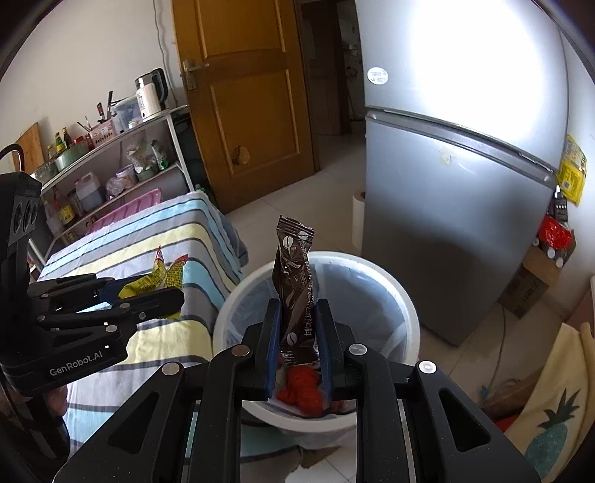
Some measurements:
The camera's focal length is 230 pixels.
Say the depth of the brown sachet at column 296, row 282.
About 12 centimetres.
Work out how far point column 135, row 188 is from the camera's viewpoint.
About 110 centimetres.
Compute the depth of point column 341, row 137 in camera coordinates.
About 245 centimetres.
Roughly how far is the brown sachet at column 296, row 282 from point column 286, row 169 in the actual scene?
About 147 centimetres.
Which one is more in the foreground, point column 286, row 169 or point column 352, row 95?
Point column 286, row 169.
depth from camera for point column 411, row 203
About 50 centimetres.
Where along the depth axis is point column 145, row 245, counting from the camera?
About 34 centimetres.
